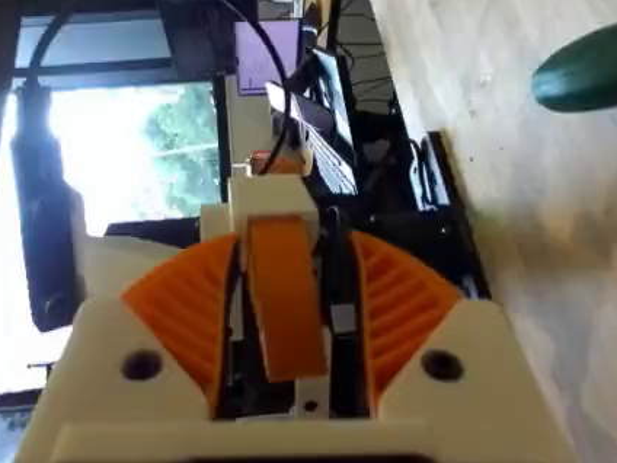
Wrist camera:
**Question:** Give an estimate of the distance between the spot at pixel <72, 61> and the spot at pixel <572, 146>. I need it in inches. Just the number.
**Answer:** 129.3

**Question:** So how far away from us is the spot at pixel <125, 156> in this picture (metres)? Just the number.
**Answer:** 2.975

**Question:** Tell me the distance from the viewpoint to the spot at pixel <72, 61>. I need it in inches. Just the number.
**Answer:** 119.5

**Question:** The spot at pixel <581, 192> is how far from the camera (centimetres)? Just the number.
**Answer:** 28.8

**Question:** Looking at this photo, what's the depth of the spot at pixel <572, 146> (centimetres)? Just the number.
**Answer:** 29.1

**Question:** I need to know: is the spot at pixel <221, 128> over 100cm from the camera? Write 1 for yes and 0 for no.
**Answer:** 1

